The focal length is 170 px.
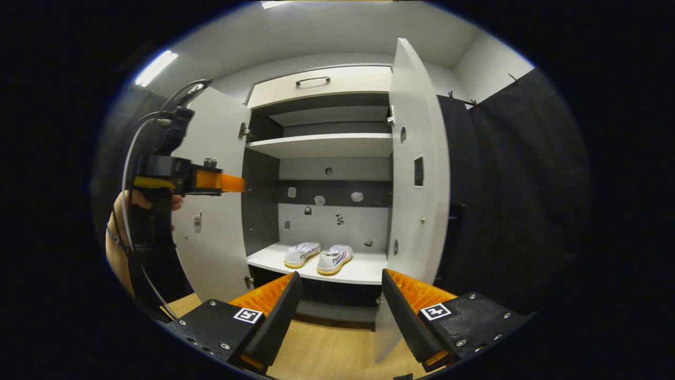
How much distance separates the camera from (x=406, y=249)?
0.776 feet

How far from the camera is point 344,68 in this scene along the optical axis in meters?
0.403

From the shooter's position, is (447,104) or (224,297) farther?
(447,104)

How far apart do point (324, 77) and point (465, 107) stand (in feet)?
2.804

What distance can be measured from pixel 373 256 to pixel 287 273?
0.324m

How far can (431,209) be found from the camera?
0.158 metres

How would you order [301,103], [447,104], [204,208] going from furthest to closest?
[447,104] → [301,103] → [204,208]

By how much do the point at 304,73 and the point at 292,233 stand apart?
0.760m

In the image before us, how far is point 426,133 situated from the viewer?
0.544ft

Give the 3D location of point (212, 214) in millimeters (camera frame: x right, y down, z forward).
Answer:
(-347, 62, 365)

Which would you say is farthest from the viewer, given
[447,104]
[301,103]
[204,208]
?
[447,104]

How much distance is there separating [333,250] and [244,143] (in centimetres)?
51.5

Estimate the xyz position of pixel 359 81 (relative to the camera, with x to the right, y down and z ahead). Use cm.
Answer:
(6.3, -38.8, 39.6)

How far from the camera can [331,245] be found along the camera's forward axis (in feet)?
2.340

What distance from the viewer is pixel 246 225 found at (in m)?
0.518

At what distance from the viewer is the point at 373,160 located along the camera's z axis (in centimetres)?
67.3

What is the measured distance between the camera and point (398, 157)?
1.122ft

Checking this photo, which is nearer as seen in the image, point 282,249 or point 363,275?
point 363,275

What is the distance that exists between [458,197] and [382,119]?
543 mm

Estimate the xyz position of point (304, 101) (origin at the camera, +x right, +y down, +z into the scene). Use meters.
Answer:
(-0.114, -0.345, 0.466)

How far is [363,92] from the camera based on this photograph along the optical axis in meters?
0.406

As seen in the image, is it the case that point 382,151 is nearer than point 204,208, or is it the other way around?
point 204,208

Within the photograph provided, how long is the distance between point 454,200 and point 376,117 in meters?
0.557
